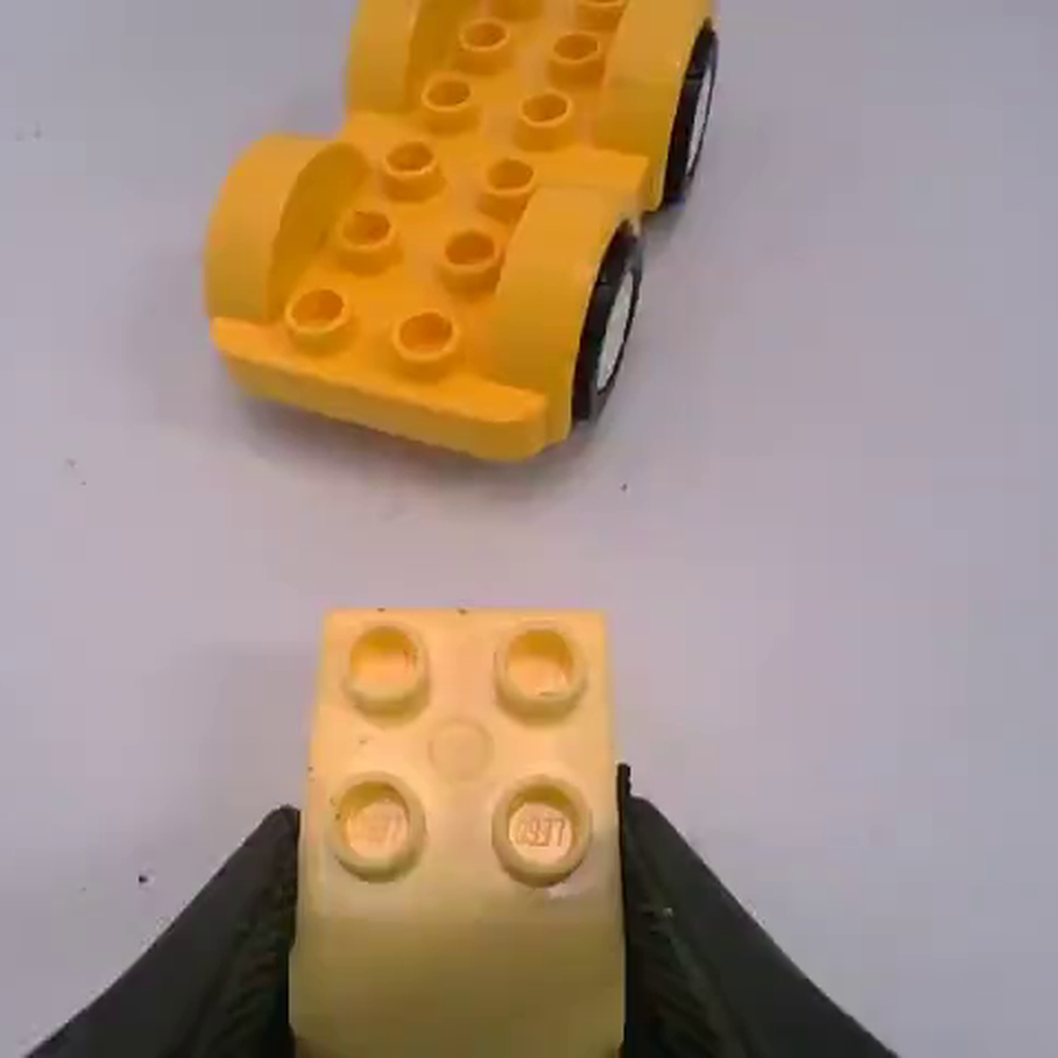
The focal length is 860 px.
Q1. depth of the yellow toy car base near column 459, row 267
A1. approx. 11.8 cm

